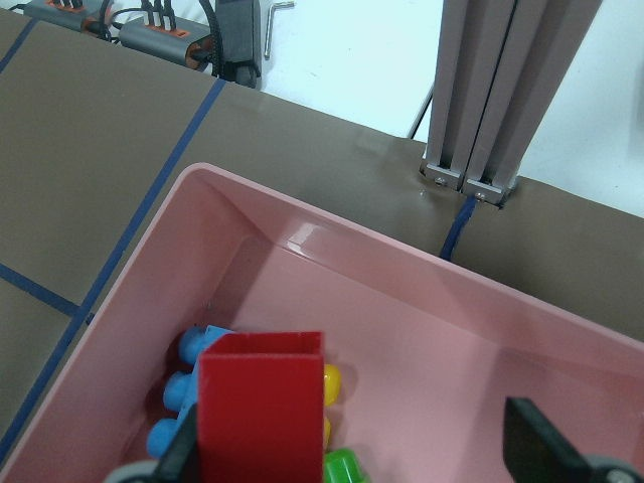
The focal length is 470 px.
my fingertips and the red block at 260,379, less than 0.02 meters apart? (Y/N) N.
